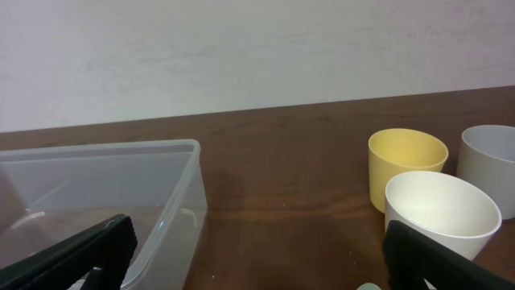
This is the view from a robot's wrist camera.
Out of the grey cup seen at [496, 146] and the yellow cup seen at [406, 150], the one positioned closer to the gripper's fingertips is the yellow cup.
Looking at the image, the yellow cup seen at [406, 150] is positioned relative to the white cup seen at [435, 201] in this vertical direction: up.
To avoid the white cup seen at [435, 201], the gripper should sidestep left.
